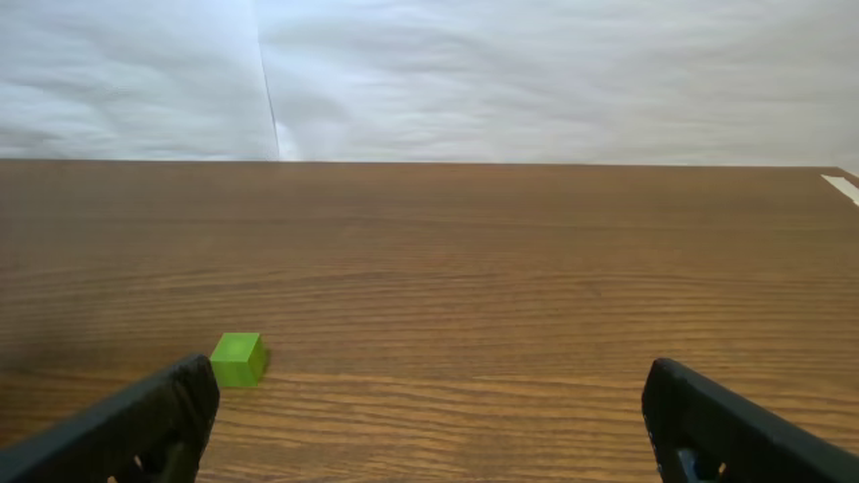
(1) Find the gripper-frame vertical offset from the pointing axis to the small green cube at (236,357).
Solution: For the arm to point straight at the small green cube at (236,357), its up/down shift in the gripper frame is 5 inches down.
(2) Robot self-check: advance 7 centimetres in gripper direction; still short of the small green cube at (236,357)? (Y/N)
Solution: Y.
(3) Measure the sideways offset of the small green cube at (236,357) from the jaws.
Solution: The off-center distance of the small green cube at (236,357) from the gripper centerline is 5 inches to the left.
